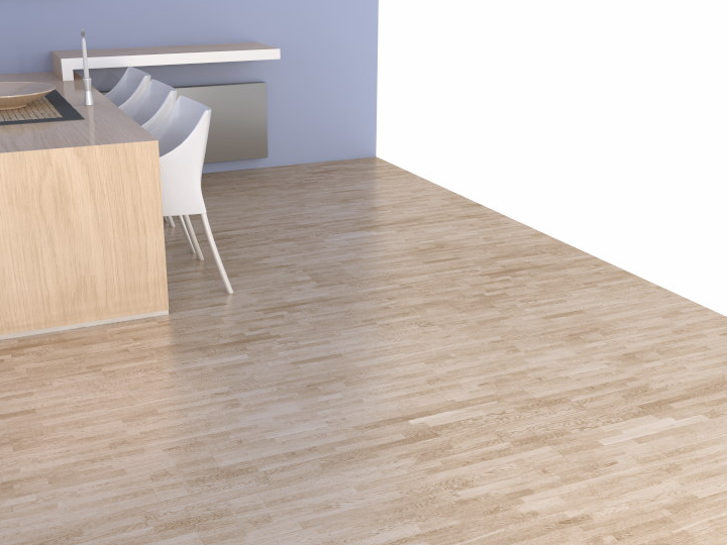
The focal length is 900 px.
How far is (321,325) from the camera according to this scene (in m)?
3.53

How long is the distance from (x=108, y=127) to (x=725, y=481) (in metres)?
2.59

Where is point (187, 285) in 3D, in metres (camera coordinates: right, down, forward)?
(-0.78, 0.06, 3.94)

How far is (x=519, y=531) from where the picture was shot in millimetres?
2310

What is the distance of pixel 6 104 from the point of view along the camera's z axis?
155 inches

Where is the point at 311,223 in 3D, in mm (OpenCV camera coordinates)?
(-283, -266, 4847)

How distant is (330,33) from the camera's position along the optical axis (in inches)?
236

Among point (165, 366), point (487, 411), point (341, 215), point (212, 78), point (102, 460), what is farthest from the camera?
point (212, 78)

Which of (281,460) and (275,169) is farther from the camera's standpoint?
(275,169)

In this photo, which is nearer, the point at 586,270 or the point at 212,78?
the point at 586,270

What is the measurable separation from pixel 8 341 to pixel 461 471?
1.83m

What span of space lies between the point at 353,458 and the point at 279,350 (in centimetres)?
79

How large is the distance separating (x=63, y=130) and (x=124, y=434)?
1.44m

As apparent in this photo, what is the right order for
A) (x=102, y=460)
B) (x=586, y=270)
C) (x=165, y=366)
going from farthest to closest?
(x=586, y=270) > (x=165, y=366) > (x=102, y=460)

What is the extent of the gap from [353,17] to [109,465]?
422cm

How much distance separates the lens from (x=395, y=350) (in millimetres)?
3323

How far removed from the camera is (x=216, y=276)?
4.05m

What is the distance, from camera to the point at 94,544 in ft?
7.28

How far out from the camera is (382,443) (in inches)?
106

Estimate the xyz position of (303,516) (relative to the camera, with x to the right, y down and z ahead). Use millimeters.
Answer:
(-158, 637, 2348)

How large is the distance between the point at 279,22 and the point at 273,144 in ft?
2.66

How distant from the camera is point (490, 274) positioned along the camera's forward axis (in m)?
4.12
